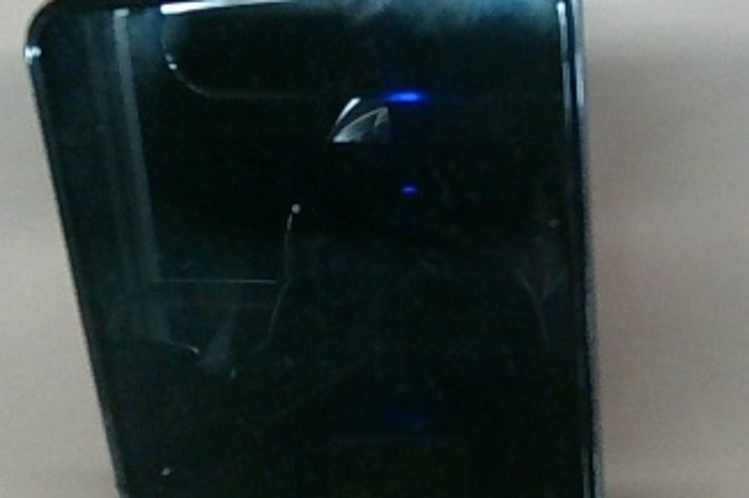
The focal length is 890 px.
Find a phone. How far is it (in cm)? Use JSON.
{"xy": [320, 175], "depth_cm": 11.6}
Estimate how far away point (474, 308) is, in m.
0.121
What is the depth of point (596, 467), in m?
0.129
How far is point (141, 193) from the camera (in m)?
0.117
